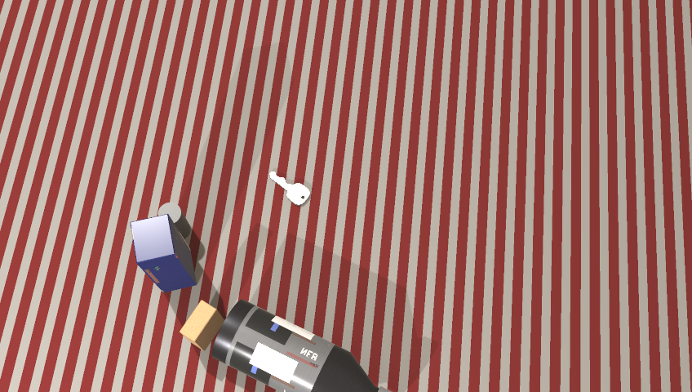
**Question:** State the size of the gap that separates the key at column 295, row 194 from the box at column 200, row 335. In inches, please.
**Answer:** approximately 6 inches

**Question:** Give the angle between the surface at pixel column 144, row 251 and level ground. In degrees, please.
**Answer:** approximately 0 degrees

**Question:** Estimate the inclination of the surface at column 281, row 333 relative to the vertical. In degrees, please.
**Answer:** approximately 62 degrees

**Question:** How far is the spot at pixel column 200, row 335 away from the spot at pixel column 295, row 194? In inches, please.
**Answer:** approximately 7 inches

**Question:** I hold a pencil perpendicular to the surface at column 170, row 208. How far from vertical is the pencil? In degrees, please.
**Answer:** approximately 0 degrees

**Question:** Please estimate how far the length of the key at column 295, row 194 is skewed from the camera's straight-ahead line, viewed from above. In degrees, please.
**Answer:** approximately 54 degrees

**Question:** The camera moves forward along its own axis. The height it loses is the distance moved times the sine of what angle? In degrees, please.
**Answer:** approximately 70 degrees

